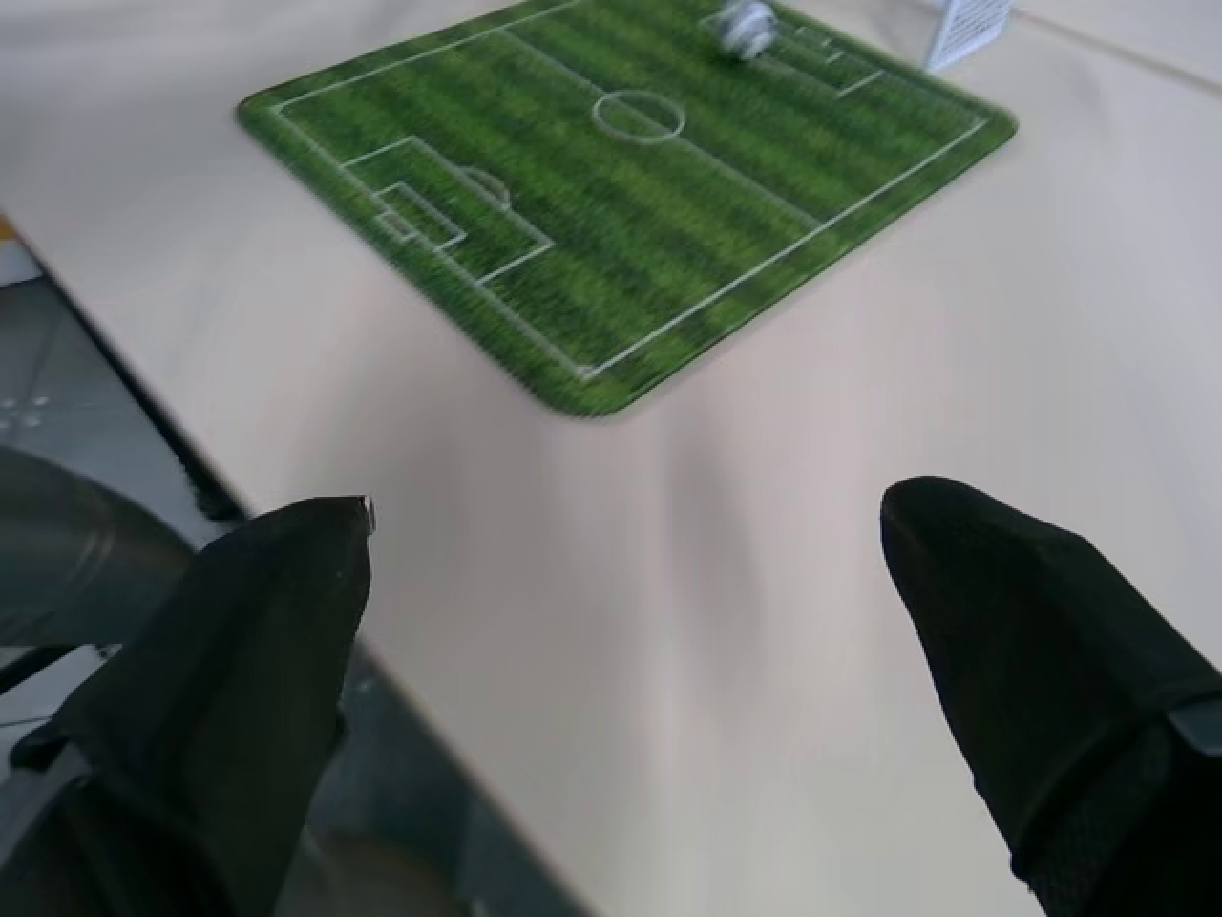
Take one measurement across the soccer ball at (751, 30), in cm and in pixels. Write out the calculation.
Physical span: about 2.6 cm
Endpoints: (715, 30), (776, 30)
Apparent span = 776 - 715 = 61 px
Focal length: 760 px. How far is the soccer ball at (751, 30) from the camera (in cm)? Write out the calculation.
Distance = focal length * physical span / apparent span = 760 * 2.6 / 61 = 32.4 cm
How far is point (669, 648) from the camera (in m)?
0.164
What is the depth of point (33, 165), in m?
0.264
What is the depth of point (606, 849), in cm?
14.0
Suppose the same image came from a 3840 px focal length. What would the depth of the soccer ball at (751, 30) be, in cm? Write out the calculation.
Distance = focal length * physical span / apparent span = 3840 * 2.6 / 61 = 163.7 cm
